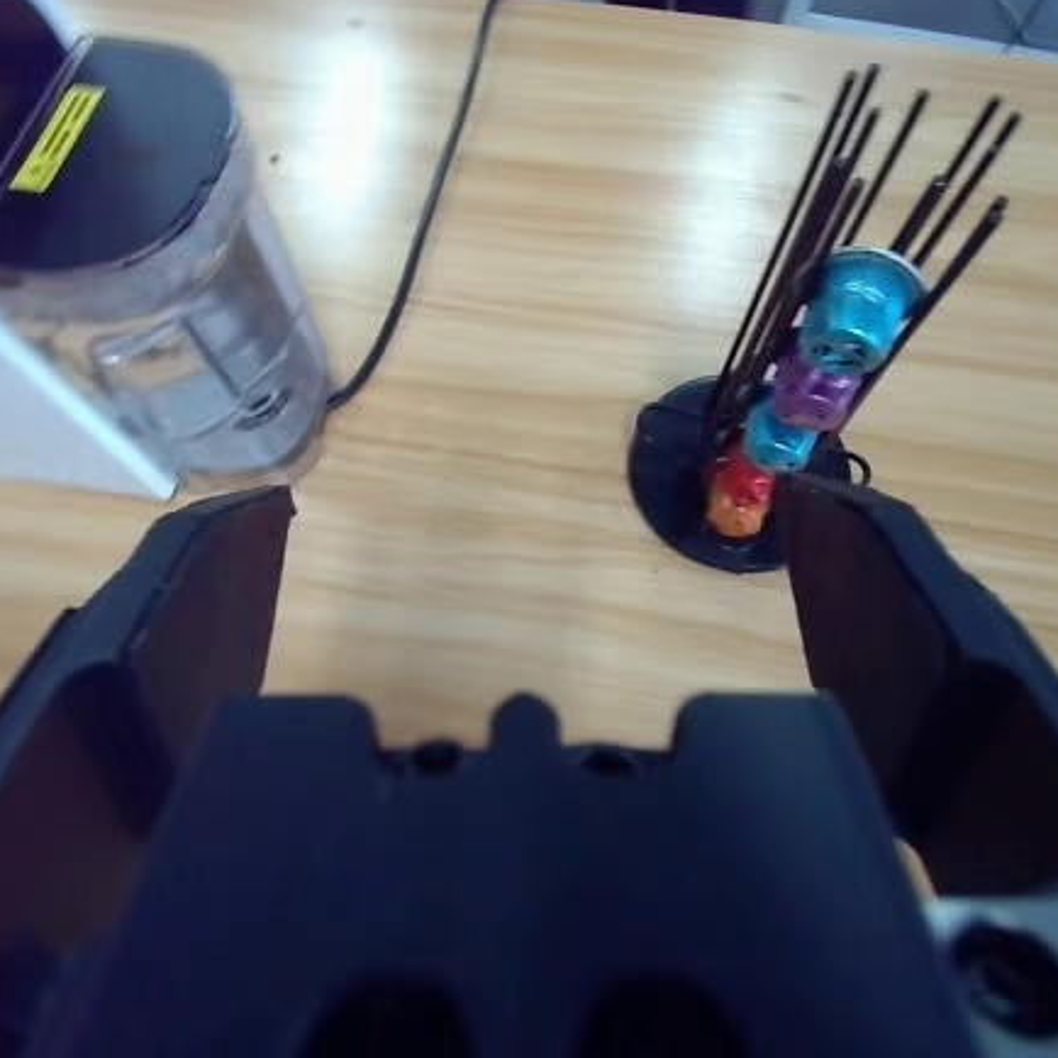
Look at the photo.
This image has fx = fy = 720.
Q: The blue capsule at (861, 303) less wide than 0.04 m? Format: JSON
A: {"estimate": true}
